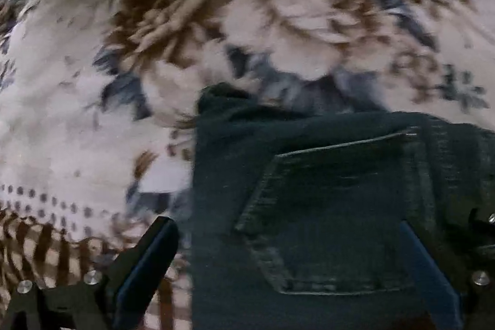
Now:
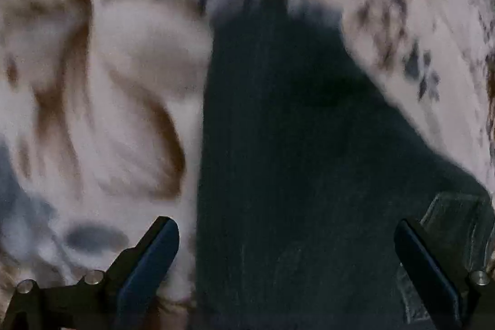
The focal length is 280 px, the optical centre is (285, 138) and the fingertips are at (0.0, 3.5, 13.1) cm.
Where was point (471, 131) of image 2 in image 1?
out of view
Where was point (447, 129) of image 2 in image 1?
out of view
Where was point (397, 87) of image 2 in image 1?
[438, 109]
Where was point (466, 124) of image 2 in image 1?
out of view
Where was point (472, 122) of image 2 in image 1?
out of view
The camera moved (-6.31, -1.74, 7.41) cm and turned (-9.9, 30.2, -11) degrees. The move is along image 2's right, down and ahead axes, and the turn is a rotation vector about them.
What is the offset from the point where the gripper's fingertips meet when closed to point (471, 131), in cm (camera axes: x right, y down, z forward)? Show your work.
Match in image 1: out of view, so can't triangulate
Estimated depth ≈ 25.5 cm
Right of the camera ≈ 20.2 cm
Down from the camera ≈ -0.7 cm
Offset = (right, down, depth) - fingertips = (20.2, -0.7, 25.5) - (0.0, 3.5, 13.1) = (20.2, -4.2, 12.4) cm
Between the fingers? no
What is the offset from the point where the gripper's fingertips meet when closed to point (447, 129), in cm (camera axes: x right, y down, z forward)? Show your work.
Match in image 1: out of view, so can't triangulate
Estimated depth ≈ 22.6 cm
Right of the camera ≈ 15.0 cm
Down from the camera ≈ -0.9 cm
Offset = (right, down, depth) - fingertips = (15.0, -0.9, 22.6) - (0.0, 3.5, 13.1) = (15.0, -4.4, 9.5) cm
Between the fingers? no
